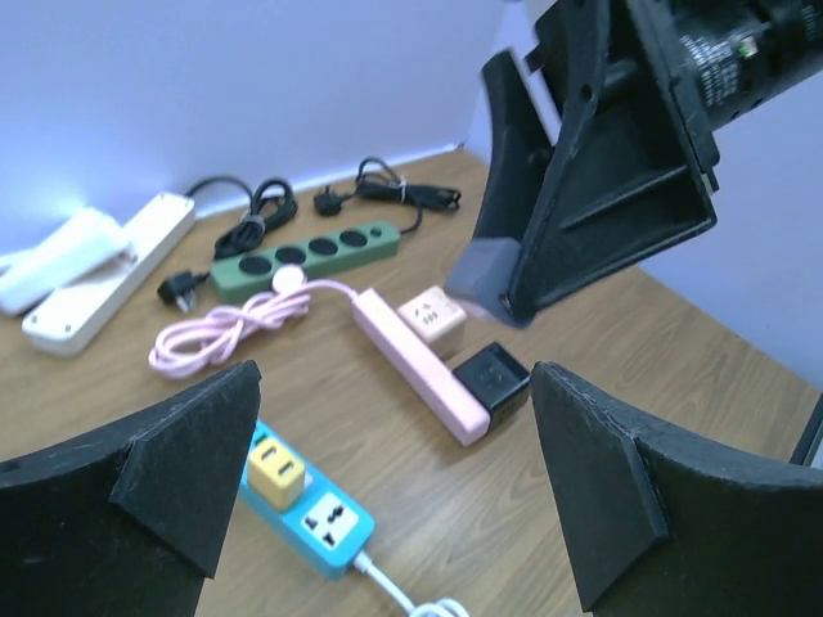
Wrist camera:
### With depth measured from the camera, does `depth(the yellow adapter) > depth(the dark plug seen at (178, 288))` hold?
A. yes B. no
B

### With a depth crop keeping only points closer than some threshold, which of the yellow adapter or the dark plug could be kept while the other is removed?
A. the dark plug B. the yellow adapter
B

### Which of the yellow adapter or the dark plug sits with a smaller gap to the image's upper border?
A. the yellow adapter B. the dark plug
B

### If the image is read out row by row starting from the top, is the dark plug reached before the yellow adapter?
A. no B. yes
B

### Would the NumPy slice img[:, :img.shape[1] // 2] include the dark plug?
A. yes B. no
A

